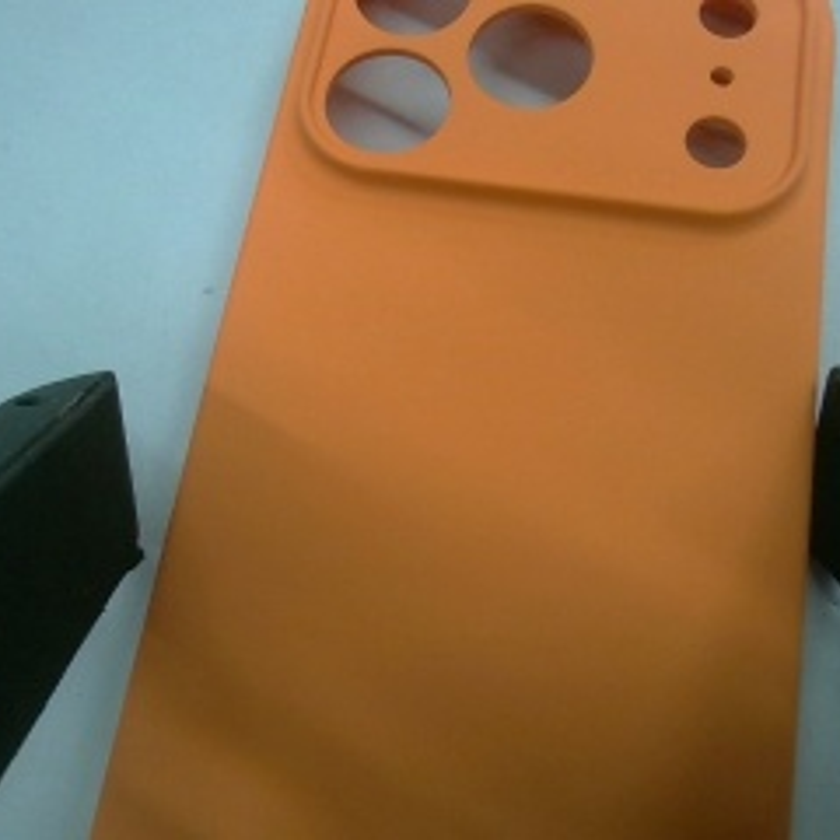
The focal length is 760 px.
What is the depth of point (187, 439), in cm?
10.7
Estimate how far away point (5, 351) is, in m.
0.11
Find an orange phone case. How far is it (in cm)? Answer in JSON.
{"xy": [512, 491], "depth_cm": 9.1}
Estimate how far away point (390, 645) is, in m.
0.09
